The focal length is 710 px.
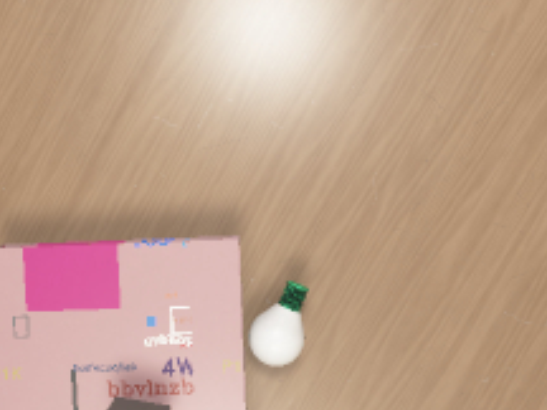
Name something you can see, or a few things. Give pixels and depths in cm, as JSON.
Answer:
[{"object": "book", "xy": [62, 388], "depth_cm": 38.4}, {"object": "bulb", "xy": [279, 327], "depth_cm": 38.5}]

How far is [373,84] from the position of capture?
411 mm

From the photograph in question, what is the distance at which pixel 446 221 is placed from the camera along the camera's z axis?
16.33 inches

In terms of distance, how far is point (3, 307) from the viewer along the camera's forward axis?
382mm

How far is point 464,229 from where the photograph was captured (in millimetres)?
415

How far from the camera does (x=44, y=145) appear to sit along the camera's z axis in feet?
1.333

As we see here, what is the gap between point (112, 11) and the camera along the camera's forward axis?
405mm
